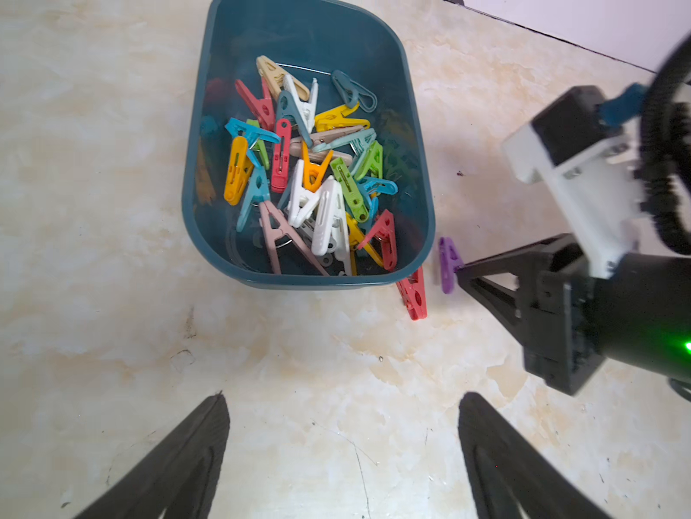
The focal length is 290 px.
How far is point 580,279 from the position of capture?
0.498 ft

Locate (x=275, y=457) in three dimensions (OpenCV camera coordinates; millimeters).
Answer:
(-46, 120, 191)

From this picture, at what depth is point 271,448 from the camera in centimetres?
19.2

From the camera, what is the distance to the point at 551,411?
0.26m

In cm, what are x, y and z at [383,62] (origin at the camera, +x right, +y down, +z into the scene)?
(3.5, -17.6, 27.2)

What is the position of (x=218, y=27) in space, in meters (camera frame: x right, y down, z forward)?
(-0.098, -0.168, 0.216)

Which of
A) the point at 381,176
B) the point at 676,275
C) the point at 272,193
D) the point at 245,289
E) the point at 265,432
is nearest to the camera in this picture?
the point at 676,275

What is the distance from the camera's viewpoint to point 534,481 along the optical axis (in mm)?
64

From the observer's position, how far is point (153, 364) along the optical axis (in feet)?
0.61

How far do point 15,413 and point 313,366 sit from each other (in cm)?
17.2

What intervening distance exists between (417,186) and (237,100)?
0.18 meters

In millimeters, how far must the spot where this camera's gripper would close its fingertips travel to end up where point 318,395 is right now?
122

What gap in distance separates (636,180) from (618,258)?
0.04m

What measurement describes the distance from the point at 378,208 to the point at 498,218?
14.9 cm

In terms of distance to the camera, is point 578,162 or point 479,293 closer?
point 578,162

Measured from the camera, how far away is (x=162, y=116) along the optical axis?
24.0 centimetres

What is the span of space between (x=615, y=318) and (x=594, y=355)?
0.03 m

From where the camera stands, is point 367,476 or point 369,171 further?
point 369,171

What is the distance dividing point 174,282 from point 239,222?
6.1 cm

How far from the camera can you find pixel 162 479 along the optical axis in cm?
6.4

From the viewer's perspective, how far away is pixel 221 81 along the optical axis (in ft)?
0.75

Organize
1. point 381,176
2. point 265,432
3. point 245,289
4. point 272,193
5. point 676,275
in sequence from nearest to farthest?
point 676,275 → point 265,432 → point 245,289 → point 272,193 → point 381,176

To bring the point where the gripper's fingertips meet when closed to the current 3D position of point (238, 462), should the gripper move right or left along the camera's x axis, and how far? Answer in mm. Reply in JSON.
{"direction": "left", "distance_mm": 65}

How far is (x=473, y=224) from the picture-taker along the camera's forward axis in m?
0.30

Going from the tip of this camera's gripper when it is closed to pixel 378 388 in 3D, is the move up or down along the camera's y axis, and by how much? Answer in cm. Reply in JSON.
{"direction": "down", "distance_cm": 4.3}

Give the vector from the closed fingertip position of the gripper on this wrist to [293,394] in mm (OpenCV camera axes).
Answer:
(-35, 40, 109)
